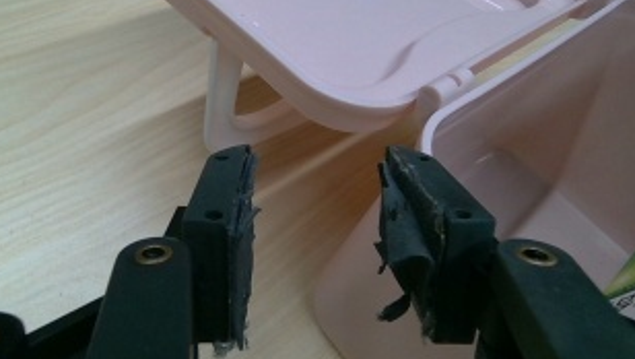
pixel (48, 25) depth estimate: 0.273m
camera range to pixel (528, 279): 0.067m
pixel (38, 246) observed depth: 0.200m
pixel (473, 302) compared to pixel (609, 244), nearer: Pixel (473, 302)
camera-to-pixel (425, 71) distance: 0.179m
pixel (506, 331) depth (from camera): 0.072m
